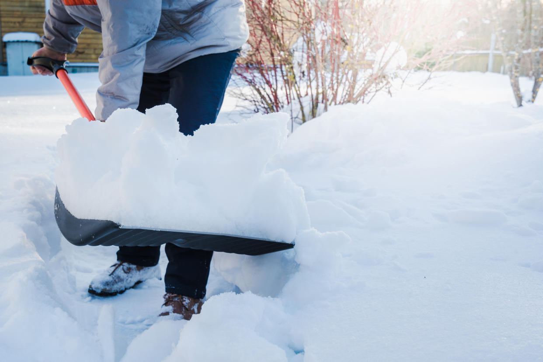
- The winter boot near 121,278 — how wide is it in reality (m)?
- Roughly 0.100 m.
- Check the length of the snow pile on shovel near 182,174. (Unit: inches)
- Probably 23.7 in.
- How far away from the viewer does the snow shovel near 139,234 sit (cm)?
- That's 131.7 cm.
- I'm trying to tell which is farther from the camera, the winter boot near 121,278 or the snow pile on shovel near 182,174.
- Farther: the winter boot
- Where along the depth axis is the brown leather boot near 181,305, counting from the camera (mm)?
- 1595 mm.
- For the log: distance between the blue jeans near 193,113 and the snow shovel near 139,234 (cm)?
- 46.4 cm
